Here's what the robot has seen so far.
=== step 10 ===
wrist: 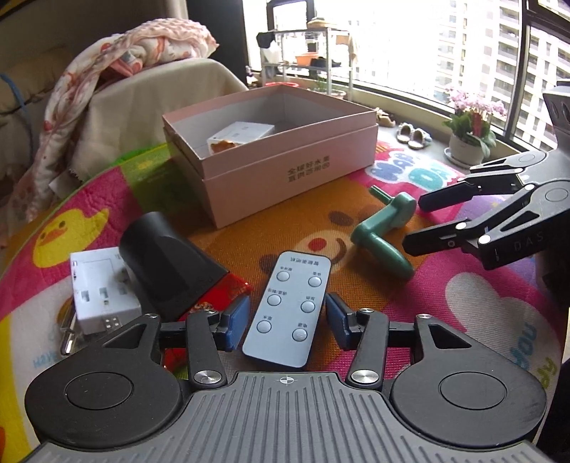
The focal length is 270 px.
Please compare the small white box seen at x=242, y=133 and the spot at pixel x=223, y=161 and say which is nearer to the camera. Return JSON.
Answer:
{"answer": "spot at pixel x=223, y=161"}
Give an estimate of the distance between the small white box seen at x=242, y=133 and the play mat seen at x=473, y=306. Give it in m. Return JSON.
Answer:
{"answer_m": 0.316}
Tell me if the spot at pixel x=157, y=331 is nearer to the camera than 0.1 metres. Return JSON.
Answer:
{"answer": true}
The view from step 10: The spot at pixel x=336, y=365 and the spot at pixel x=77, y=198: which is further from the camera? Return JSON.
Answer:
{"answer": "spot at pixel x=77, y=198"}
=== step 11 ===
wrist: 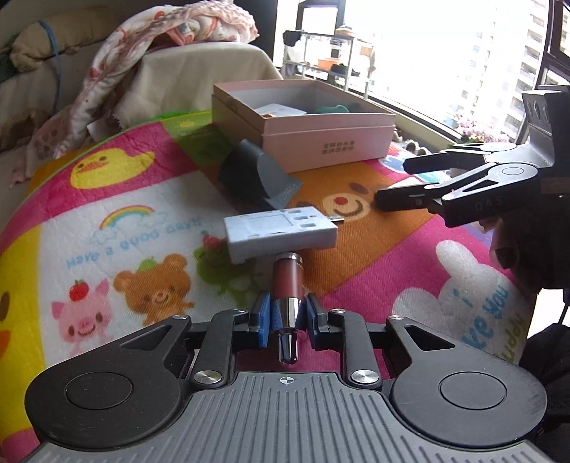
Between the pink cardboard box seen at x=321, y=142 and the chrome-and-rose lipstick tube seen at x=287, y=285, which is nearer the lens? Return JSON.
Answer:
{"answer": "chrome-and-rose lipstick tube"}
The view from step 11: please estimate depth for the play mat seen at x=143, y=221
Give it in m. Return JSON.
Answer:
{"answer_m": 0.213}
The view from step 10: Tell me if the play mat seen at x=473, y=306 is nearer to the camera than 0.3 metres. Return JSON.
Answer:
{"answer": true}
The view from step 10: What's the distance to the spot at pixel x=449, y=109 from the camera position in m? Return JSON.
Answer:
{"answer_m": 1.535}
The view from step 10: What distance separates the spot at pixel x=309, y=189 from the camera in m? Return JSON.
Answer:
{"answer_m": 0.261}
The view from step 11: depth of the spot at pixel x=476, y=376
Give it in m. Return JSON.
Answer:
{"answer_m": 0.050}
